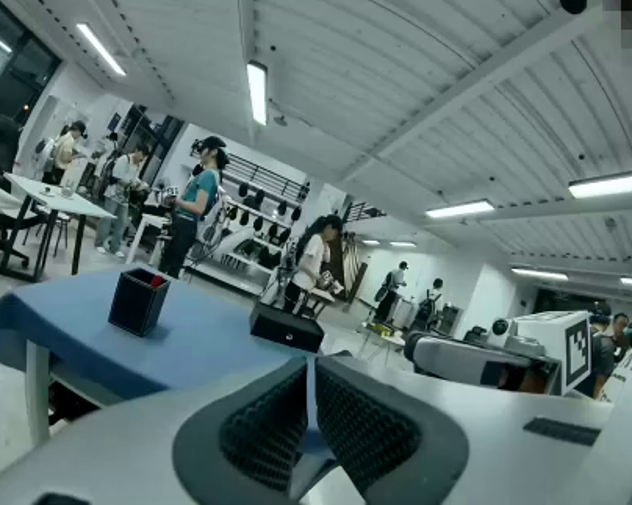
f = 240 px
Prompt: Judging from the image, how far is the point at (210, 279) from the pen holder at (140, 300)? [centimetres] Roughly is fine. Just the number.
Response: 349

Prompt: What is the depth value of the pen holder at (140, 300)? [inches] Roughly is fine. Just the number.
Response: 16

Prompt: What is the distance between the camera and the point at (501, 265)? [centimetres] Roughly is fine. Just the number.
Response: 417

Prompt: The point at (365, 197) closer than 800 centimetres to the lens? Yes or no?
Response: Yes.

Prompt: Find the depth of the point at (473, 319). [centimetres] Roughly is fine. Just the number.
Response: 409

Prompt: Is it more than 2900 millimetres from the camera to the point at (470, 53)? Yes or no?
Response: No.

